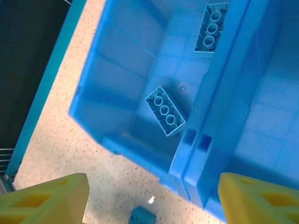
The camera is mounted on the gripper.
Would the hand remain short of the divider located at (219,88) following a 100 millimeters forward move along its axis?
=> No
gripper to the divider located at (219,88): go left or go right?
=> Should be right.
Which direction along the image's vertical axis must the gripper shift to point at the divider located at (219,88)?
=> Shift up, then it points at the divider located at (219,88).
